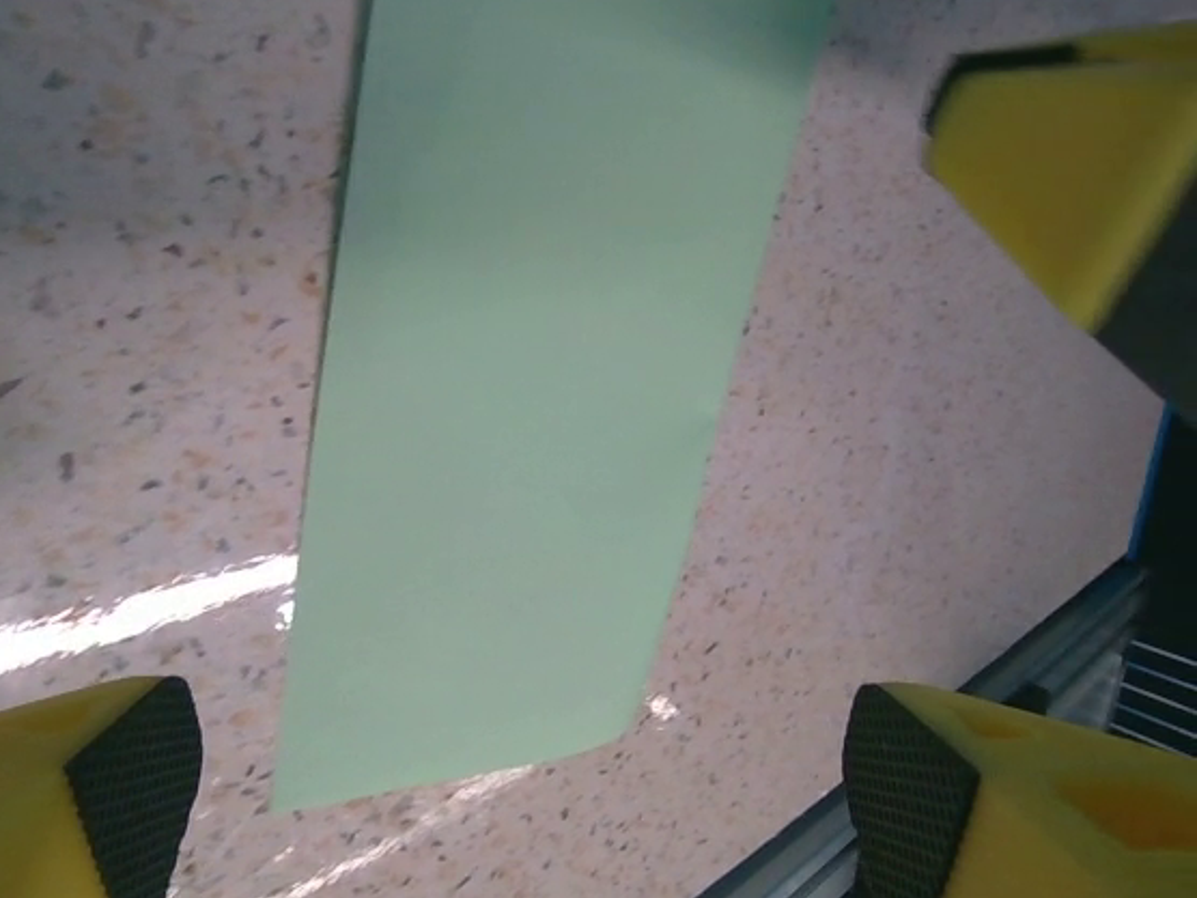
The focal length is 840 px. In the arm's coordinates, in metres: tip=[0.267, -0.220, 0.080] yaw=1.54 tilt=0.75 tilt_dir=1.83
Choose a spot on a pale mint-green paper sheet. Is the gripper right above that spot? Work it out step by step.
Pale mint-green paper sheet: at (590, 65)
Going straight down, the gripper lands at: (250, 529)
Gap right in the picture: about 0.079 m
Gap up in the picture: about 0.080 m
Picture right, in the arm's axes = (cos(yaw), sin(yaw)) = (cos(1.54), sin(1.54)) = (0.031, 1.000)
Picture up, in the arm's axes = (-sin(yaw), cos(yaw)) = (-1.000, 0.031)
Move = gap right * picture right + gap up * picture up = 0.079 * (0.031, 1.000) + 0.080 * (-1.000, 0.031) = (-0.078, 0.081) m
Goal = tip + move = (0.267, -0.220) + (-0.078, 0.081) = (0.189, -0.139) m
Length of the move = sqrt((-0.078)^2 + 0.081^2) = 0.112 m
Lined up (within 0.02 m)? 0.112 >= 0.02, so no
